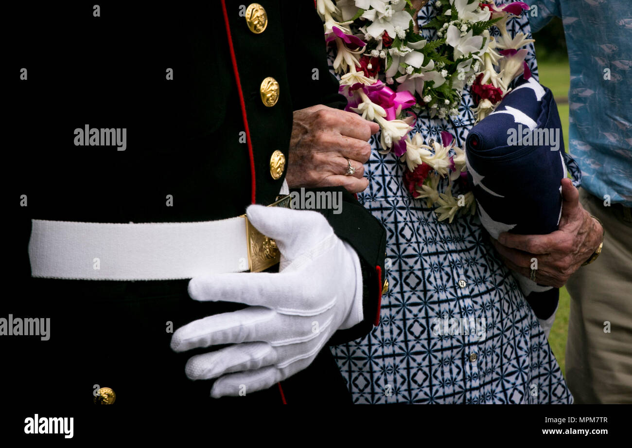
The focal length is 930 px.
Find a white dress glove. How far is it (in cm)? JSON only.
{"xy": [275, 305], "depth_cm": 80.2}
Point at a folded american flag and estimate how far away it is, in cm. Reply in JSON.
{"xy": [520, 174], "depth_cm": 105.7}
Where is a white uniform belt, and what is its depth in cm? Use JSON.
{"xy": [136, 250], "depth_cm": 78.2}
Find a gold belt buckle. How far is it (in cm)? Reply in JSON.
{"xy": [263, 243], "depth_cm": 84.1}
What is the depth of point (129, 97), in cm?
77.0
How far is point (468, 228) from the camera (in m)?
1.17
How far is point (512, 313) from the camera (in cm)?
117.4
